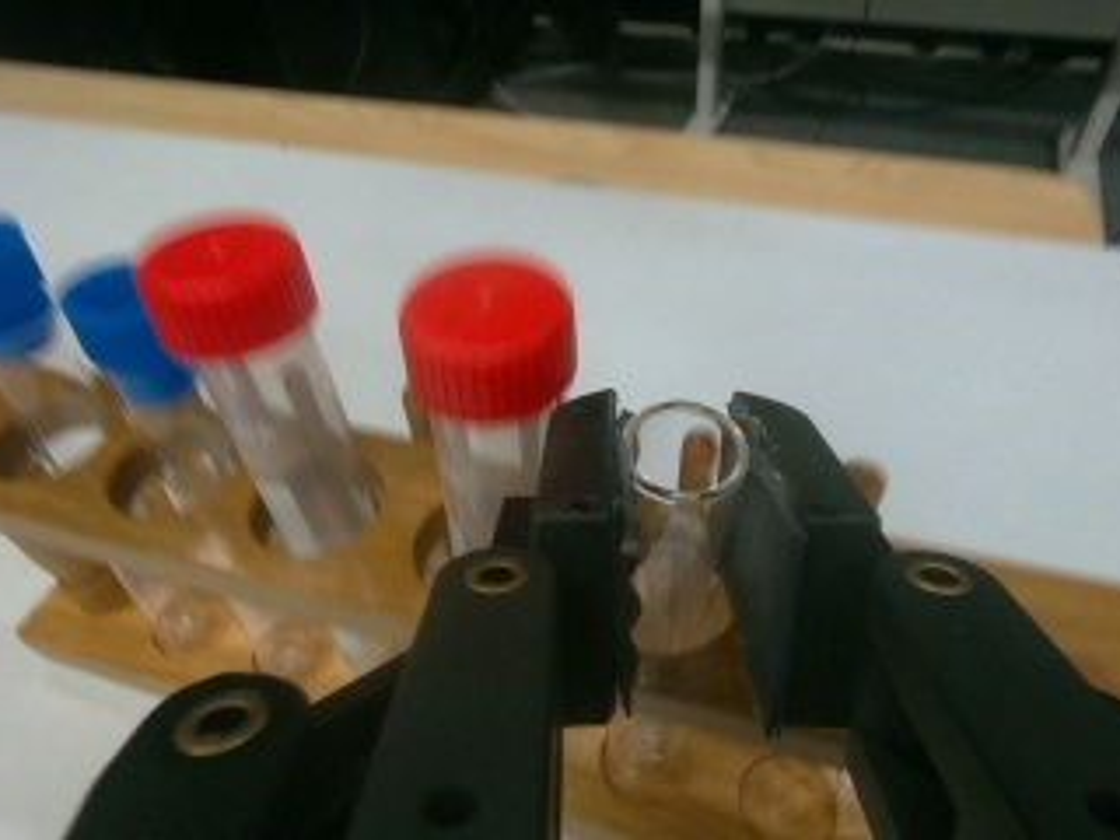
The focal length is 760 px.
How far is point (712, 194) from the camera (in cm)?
38.6
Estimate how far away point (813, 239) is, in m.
0.320
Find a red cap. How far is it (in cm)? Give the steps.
Position in the image: (488, 330)
Edge pixels: (488, 257), (488, 418)
Size in pixels = 418 − 257 = 161 px
Actual size ≈ 1.7 cm
Depth = focal length × actual size ÷ size in pixels = 760 × 1.7 ÷ 161 = 8.0 cm
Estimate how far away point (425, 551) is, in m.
0.124
